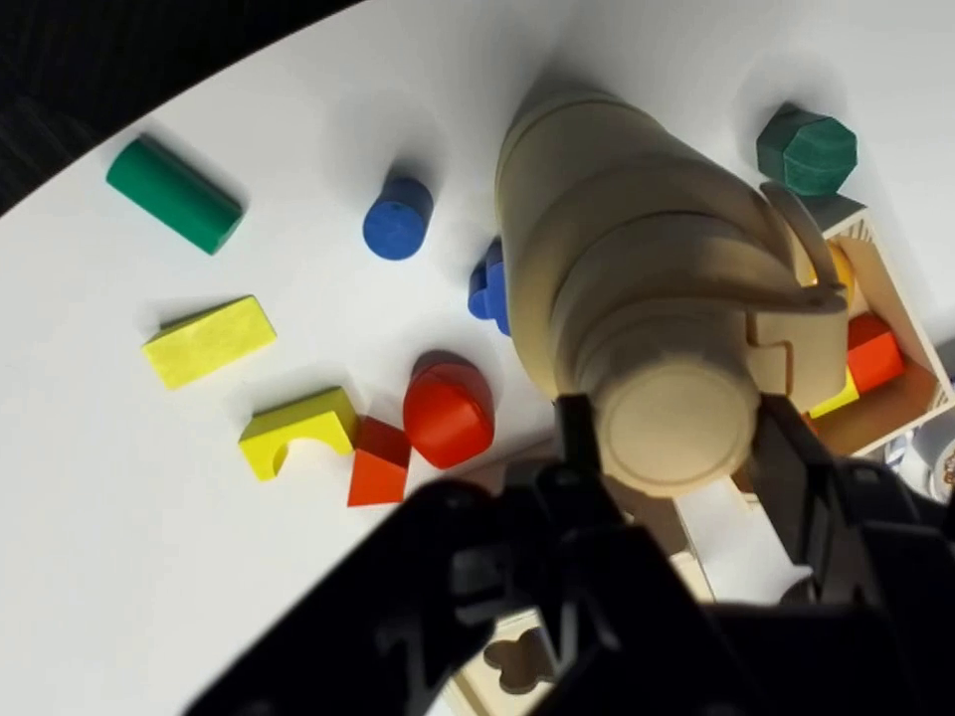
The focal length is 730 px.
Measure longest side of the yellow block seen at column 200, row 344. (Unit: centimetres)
7.0 centimetres.
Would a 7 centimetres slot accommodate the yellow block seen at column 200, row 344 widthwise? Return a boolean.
True
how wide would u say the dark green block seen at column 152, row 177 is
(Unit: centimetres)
3.1 centimetres.
